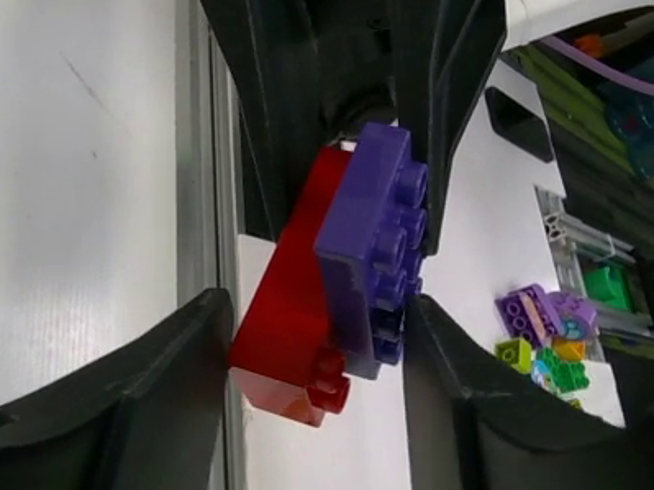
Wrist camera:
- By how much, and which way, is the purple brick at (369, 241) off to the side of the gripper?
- right by 0.5 in
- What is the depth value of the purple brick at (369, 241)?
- about 4.6 in
